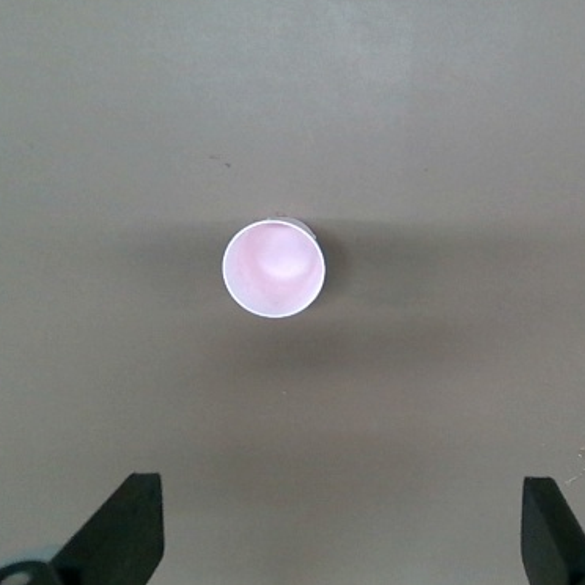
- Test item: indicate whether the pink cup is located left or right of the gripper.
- Left
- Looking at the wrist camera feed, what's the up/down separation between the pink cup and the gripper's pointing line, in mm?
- Up by 27 mm
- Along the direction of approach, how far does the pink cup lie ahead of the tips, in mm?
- 382 mm
